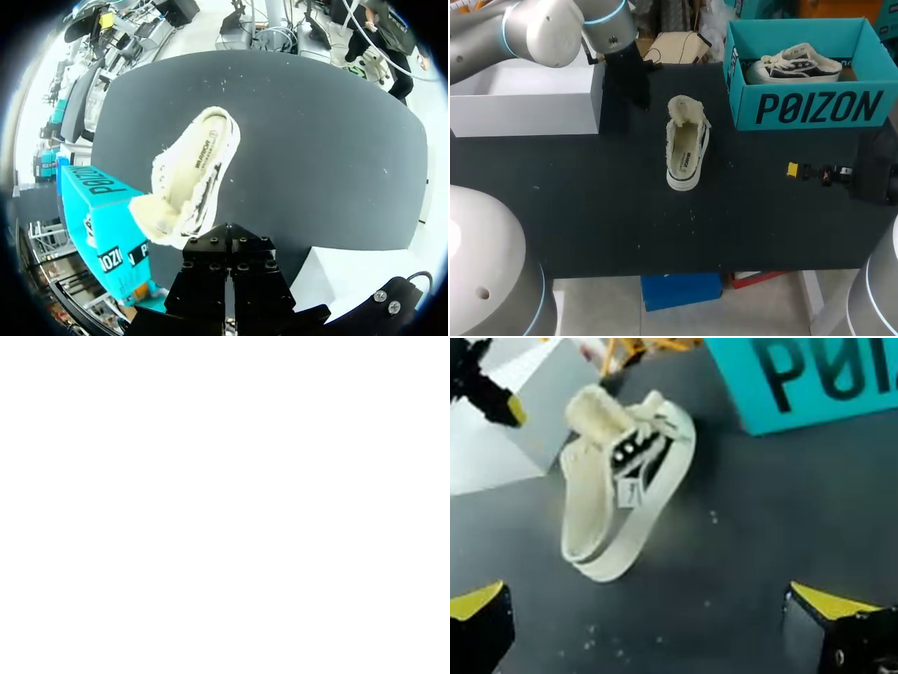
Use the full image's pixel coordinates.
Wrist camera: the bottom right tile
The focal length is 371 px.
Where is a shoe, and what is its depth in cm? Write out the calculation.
Pixel: (622, 476)
Endpoints: (608, 582), (634, 405)
Apparent span = √((634 − 608)² + (582 − 405)²) = 179 px
Actual span ≈ 21.1 cm
Depth = focal length × actual span / apparent span = 371 × 21.1 / 179 = 43.7 cm
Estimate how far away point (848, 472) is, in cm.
33.4
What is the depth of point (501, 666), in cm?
38.1
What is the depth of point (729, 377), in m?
0.39
